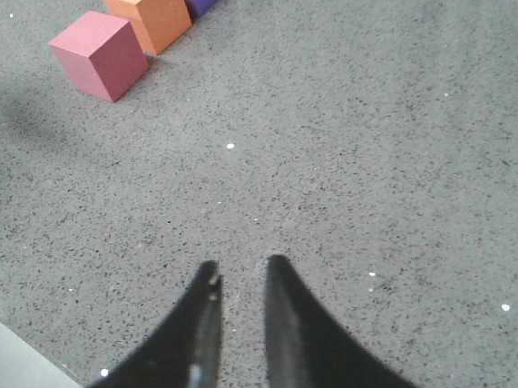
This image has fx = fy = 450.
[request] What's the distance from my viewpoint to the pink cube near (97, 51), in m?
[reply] The z-distance from the camera to the pink cube near (97, 51) is 0.419 m.
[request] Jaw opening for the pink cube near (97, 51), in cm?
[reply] The width of the pink cube near (97, 51) is 8.4 cm.
